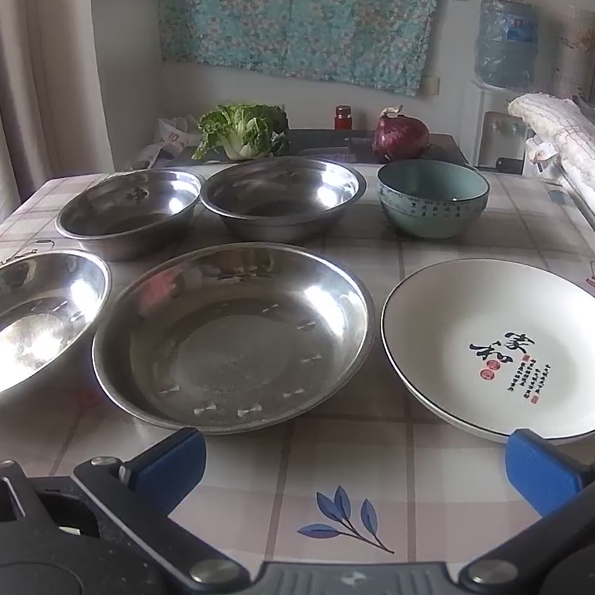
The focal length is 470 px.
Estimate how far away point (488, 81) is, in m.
1.76
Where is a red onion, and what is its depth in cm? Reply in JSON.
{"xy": [401, 135], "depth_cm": 72.5}
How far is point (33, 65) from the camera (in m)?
1.27
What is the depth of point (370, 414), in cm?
29.5
